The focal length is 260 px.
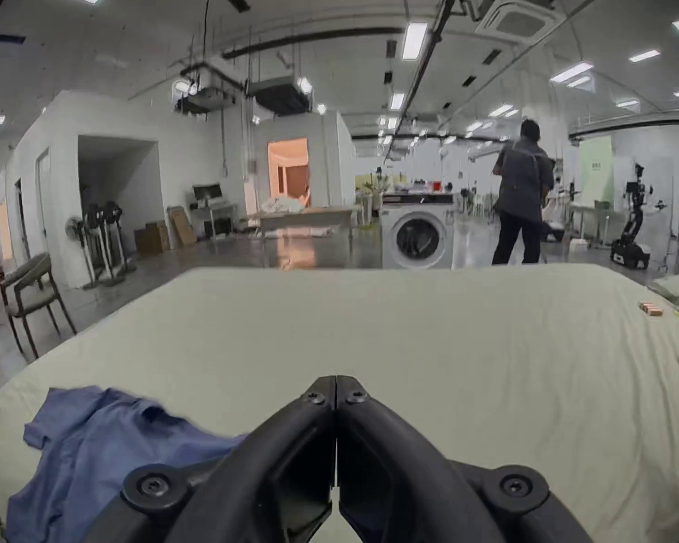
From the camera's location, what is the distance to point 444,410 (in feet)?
1.090

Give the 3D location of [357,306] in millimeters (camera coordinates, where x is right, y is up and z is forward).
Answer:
(48, -93, 683)

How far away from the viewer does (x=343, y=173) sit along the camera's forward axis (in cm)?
669.6

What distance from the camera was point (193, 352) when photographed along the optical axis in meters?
0.480

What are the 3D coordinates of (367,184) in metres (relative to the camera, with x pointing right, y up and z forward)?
(0.824, 2.517, 7.227)

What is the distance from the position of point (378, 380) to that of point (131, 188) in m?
6.263

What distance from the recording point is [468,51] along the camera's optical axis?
5113 mm

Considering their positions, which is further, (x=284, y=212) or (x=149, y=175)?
(x=149, y=175)

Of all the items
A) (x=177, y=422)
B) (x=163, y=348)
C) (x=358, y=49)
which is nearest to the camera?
(x=177, y=422)

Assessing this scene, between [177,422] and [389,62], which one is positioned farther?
[389,62]

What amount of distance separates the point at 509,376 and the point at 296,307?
528mm

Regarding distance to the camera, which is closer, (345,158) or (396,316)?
(396,316)

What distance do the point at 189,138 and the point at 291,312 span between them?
6208 millimetres

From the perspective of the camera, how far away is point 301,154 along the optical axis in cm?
679.1

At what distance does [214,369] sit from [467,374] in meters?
0.455

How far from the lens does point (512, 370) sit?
1.256 feet

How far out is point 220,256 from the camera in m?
3.908

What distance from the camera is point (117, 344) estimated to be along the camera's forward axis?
0.467 metres

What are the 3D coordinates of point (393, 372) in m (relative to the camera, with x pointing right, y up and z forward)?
(0.095, -0.176, 0.429)

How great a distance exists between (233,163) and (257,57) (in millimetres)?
2995

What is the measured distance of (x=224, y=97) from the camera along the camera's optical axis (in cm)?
474.9

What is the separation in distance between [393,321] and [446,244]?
157.8cm

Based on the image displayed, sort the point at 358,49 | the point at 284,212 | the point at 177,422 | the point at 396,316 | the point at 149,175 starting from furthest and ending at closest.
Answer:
the point at 358,49
the point at 149,175
the point at 284,212
the point at 396,316
the point at 177,422
